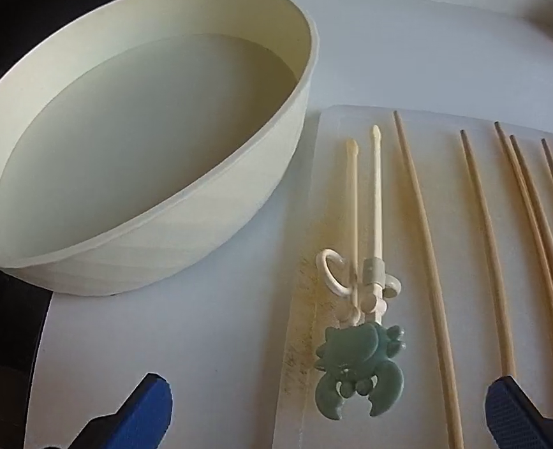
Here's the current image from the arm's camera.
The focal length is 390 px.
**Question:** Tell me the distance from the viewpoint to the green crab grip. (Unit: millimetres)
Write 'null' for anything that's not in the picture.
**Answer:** 164 millimeters.

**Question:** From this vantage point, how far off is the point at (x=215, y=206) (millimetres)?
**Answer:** 187 millimeters.

